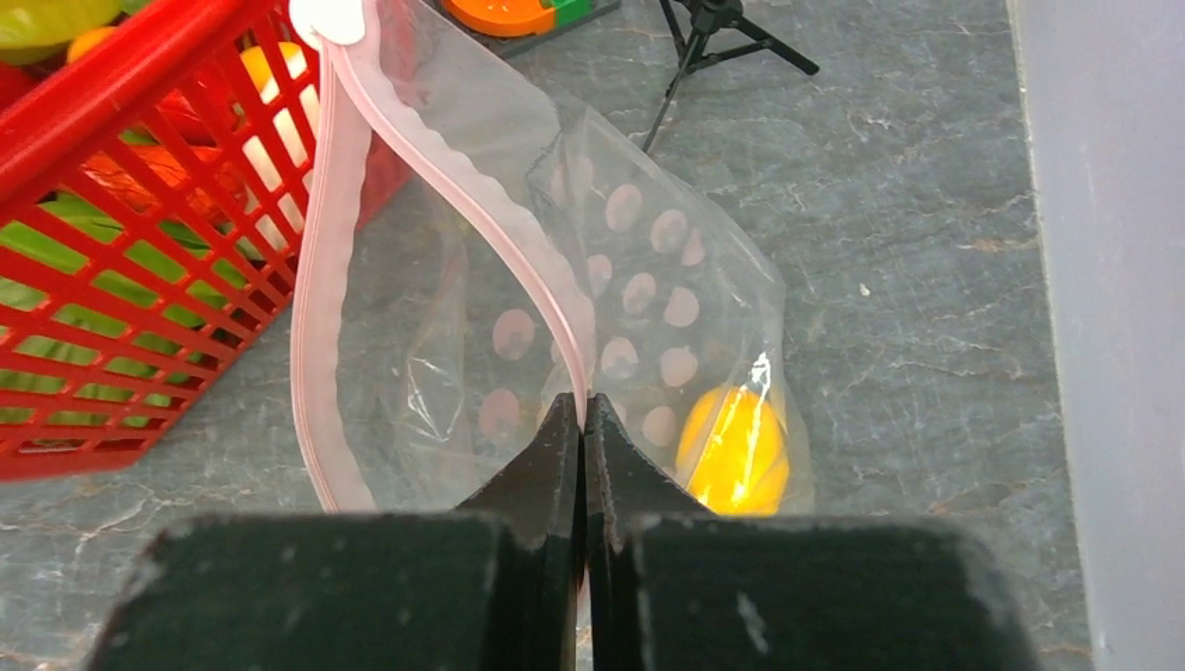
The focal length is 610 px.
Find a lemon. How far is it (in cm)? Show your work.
Position in the image: (738, 469)
Edges: (678, 451), (784, 451)
Apparent size = 784 - 678 = 106 px
Physical size ~ 6.2 cm
Depth = focal length * physical size / apparent size = 610 * 6.2 / 106 = 35.7 cm
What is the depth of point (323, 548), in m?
0.03
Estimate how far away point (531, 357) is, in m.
0.39
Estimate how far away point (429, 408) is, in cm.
37.1
